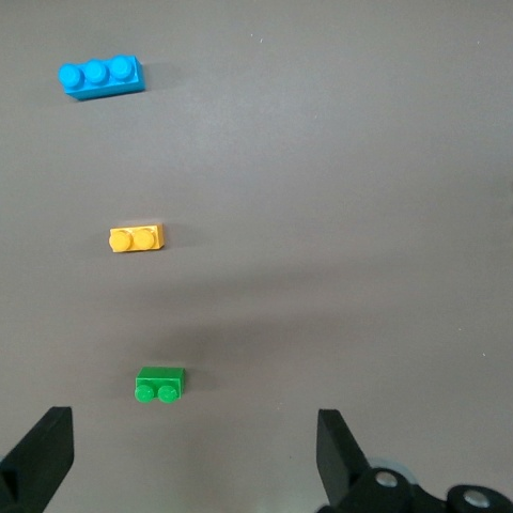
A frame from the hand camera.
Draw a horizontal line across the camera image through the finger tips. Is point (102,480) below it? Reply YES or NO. YES
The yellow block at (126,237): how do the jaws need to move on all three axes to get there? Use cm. Left 11.5 cm, up 6.0 cm, forward 37.5 cm
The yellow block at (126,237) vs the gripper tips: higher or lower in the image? Higher
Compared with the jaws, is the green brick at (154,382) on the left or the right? Left
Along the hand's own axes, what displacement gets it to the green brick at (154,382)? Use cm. Left 8.7 cm, down 14.2 cm, forward 40.2 cm
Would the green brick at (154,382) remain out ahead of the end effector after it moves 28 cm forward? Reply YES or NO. YES
